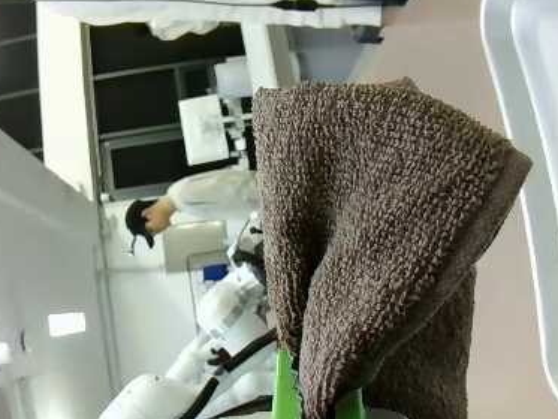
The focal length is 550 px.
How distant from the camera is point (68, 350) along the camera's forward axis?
4.082 metres

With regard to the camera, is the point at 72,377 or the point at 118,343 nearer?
the point at 72,377

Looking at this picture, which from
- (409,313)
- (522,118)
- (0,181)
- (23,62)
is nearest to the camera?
(409,313)

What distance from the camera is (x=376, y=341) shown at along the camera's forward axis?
105 mm

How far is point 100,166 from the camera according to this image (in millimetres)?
5161

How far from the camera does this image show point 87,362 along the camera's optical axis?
4.443 meters

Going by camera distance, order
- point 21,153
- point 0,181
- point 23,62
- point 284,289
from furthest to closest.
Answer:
1. point 23,62
2. point 21,153
3. point 0,181
4. point 284,289

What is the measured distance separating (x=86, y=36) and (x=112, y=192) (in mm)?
1576

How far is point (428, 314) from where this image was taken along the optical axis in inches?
4.18

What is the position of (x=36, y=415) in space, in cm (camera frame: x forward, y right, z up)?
(321.4, -159.1, -138.3)

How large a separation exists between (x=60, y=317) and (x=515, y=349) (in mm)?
4135

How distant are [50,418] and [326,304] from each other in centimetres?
393.8

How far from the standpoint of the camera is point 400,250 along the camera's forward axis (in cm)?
10.5

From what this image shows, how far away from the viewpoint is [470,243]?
4.02 inches

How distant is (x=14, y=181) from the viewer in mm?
3590

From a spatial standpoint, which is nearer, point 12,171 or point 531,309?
point 531,309

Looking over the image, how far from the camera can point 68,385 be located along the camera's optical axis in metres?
3.911

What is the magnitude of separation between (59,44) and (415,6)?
501.1 centimetres

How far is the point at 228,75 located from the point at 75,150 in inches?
63.85

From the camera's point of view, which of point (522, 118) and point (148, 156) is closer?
point (522, 118)

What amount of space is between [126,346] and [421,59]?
16.364 feet

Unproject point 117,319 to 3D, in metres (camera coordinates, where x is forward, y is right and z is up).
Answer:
(5.133, -1.577, -1.087)

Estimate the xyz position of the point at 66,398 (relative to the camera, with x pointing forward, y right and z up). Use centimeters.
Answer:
(381.7, -161.4, -147.0)
